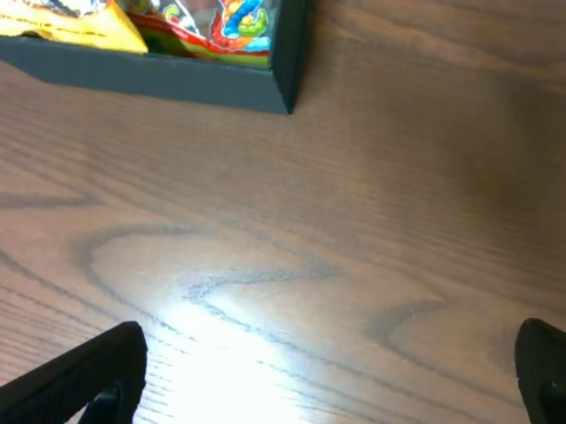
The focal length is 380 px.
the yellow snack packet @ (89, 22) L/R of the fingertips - Left
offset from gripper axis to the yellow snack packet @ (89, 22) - Left: 14.2 cm; up: 7.9 cm
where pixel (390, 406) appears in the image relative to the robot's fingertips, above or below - Below
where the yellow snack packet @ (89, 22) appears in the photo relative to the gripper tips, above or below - Above
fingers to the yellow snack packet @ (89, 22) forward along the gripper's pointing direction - 17.9 cm
